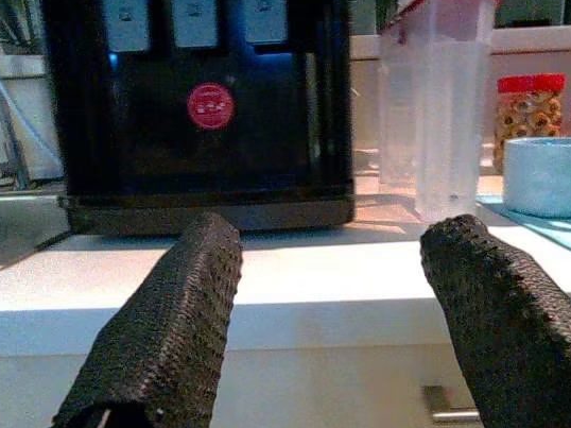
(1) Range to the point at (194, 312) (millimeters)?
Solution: 71 mm
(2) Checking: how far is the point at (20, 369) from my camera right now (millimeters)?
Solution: 307 mm
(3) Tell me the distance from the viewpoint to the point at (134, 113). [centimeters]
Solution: 43.6 cm
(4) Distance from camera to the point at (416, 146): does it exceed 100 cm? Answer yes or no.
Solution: No
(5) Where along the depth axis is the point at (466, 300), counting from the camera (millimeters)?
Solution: 86 mm
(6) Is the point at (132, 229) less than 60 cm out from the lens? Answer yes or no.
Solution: Yes
